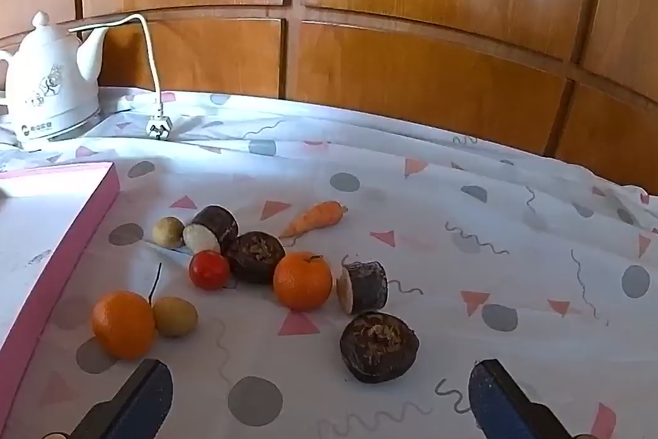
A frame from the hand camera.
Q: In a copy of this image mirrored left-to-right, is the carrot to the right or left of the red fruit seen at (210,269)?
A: left
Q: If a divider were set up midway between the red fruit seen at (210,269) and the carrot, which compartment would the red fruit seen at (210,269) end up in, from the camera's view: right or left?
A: left
